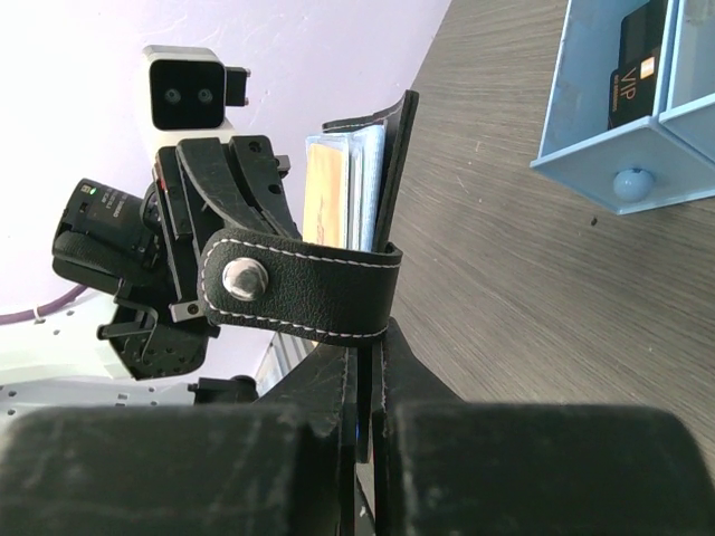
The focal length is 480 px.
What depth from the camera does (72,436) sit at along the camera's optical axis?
0.111ft

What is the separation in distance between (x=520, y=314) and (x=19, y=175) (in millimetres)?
655

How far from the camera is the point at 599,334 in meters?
0.282

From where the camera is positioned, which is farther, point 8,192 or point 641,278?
point 8,192

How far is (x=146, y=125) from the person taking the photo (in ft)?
0.934

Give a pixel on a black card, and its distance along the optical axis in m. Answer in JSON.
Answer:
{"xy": [638, 56], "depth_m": 0.289}

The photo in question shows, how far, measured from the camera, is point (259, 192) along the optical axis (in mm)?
250

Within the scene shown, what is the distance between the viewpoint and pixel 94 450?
0.033m

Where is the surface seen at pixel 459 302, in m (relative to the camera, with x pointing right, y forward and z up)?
(0.089, 0.415, -0.029)

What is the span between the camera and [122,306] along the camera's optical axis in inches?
14.52

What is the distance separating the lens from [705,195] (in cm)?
24.8

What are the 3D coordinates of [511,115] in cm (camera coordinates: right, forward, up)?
(14.2, 43.9, 14.1)

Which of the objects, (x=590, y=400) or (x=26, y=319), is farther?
(x=26, y=319)

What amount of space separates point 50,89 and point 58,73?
2.3 cm

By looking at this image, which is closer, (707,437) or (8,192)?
(707,437)

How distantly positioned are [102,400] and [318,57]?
519 mm

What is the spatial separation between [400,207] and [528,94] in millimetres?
204

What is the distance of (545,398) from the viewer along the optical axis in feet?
0.991
